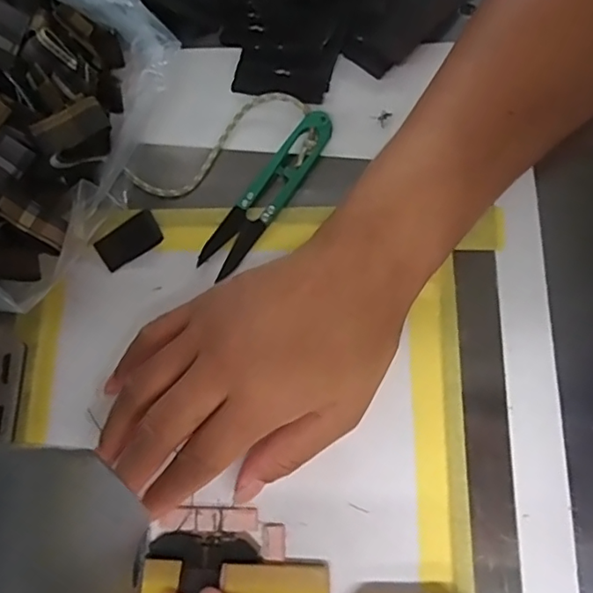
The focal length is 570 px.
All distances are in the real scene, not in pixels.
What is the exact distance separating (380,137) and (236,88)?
0.291ft

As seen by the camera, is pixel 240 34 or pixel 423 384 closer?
pixel 423 384

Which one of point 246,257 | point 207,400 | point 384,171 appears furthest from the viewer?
point 246,257

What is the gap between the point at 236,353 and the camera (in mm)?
238

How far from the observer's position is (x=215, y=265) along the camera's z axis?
30.3 centimetres

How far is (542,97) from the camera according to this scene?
0.254m

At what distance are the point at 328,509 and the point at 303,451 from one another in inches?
1.47

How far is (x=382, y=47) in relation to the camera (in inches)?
12.53

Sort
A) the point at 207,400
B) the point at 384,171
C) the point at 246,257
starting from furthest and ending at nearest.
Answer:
the point at 246,257
the point at 384,171
the point at 207,400

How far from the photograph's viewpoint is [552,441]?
26.7 centimetres

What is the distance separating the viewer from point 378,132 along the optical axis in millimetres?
315

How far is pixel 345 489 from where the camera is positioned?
0.880 feet

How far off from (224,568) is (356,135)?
0.231 meters

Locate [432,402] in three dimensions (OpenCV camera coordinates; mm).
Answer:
(66, 51, 275)

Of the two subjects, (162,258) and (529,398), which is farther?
(162,258)

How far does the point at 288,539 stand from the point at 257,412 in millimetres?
75

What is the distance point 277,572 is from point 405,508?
65 millimetres

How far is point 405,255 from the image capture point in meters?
0.252

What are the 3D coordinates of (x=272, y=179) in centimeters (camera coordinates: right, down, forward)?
(-1.3, -6.5, 31.4)

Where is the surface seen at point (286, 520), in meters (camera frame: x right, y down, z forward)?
(-0.005, 0.105, 0.267)

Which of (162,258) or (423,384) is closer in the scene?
(423,384)

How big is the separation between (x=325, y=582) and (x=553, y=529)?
106mm

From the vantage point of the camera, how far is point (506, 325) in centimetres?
28.3
